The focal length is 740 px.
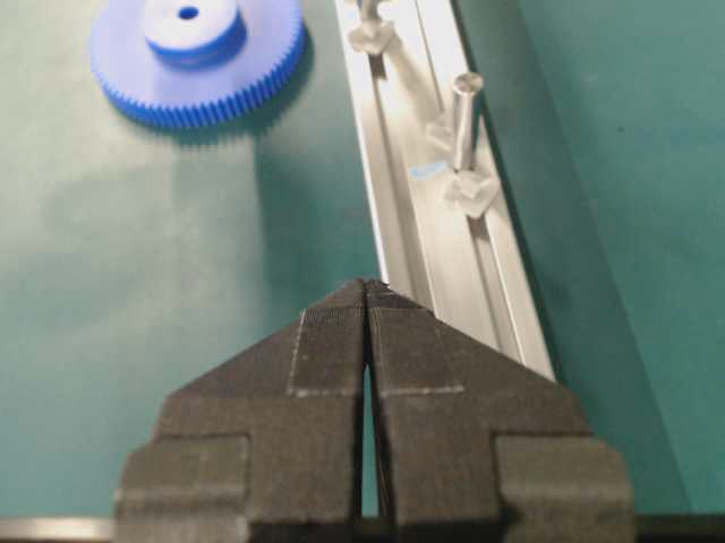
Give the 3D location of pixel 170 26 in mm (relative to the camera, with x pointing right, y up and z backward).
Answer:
(-102, 140, -402)

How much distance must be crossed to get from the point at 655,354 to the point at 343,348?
0.237m

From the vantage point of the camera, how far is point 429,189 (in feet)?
1.110

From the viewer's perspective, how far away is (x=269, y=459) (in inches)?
3.09

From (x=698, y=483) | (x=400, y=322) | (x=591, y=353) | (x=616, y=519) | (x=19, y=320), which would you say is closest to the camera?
(x=616, y=519)

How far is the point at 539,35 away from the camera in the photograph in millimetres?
404

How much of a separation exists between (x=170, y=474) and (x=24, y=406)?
283mm

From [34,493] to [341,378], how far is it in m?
0.257

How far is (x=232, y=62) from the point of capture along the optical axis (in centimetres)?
39.6

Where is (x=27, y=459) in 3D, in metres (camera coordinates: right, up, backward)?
(-0.141, -0.076, -0.315)

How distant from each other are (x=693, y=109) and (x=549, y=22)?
0.305 ft

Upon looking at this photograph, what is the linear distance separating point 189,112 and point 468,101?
0.166 metres

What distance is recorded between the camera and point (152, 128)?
399mm

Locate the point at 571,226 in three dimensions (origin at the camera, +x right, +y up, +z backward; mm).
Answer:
(100, 26, -344)

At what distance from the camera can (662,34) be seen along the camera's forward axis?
1.301ft

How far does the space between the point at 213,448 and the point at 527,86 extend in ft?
1.139

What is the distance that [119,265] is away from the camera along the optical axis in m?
0.358

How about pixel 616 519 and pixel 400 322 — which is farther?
pixel 400 322

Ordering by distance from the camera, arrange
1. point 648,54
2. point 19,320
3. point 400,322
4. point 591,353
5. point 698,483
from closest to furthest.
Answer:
point 400,322
point 698,483
point 591,353
point 19,320
point 648,54

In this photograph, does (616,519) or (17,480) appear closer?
(616,519)

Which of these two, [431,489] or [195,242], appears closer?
[431,489]

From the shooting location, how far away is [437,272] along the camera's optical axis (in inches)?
12.64

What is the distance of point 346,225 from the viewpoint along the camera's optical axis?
14.03 inches
